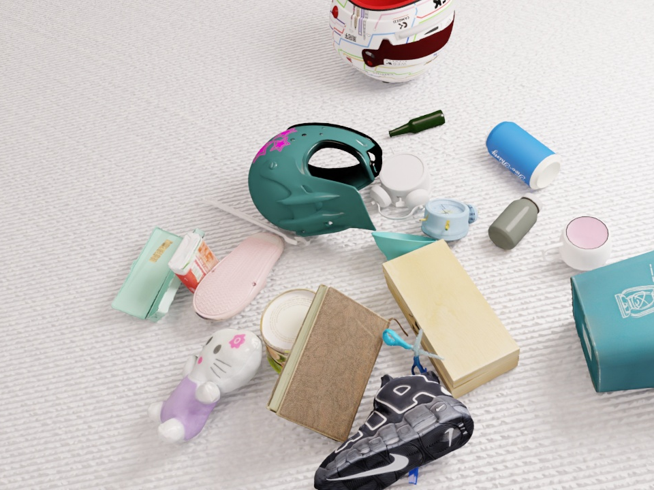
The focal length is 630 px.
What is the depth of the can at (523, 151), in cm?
122.1
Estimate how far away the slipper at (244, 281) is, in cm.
115.7
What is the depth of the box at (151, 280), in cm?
117.4
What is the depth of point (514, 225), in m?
1.11
